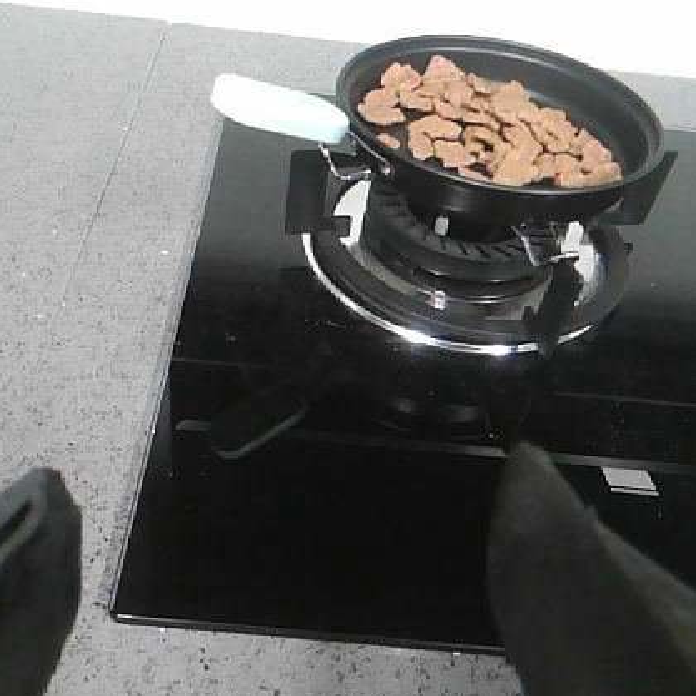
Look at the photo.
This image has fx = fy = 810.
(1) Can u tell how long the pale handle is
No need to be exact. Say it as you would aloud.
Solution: six centimetres
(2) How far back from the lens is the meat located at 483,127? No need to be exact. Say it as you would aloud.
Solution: forty-three centimetres
